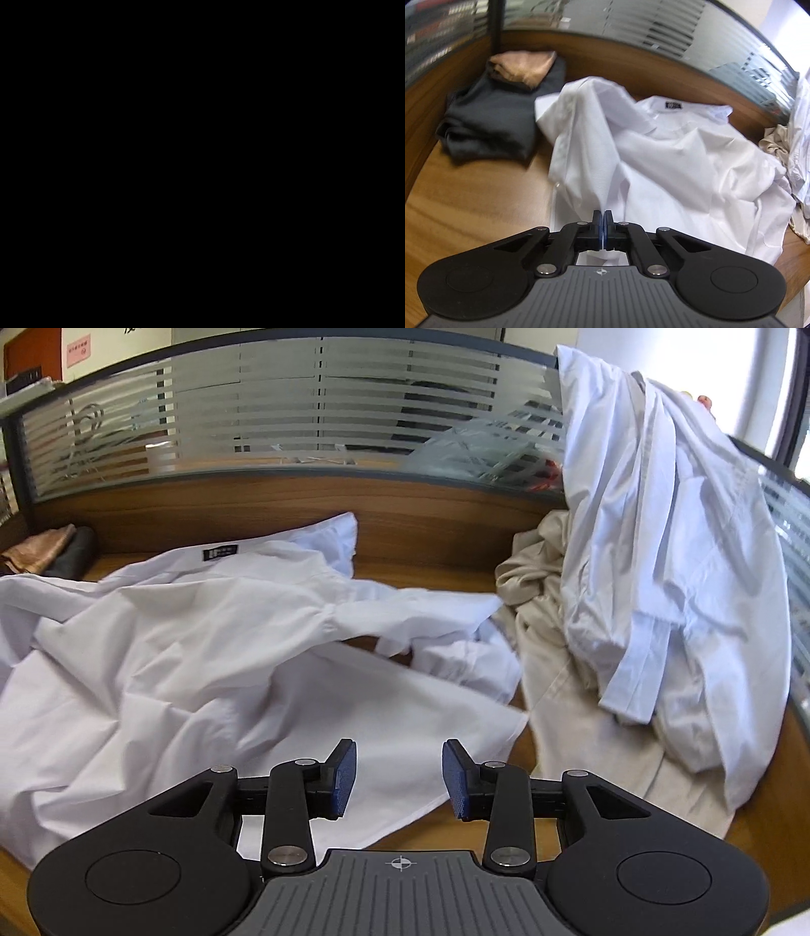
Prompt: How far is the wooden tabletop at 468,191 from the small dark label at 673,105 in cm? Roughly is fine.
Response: approx. 51 cm

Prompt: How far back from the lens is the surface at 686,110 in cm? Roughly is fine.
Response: approx. 48 cm

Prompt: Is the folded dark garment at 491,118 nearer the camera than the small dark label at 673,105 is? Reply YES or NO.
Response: YES

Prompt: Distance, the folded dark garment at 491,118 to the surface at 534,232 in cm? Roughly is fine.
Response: approx. 23 cm

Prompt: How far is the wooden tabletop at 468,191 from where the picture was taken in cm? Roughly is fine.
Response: approx. 22 cm

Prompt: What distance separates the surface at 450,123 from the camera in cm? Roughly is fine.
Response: approx. 22 cm

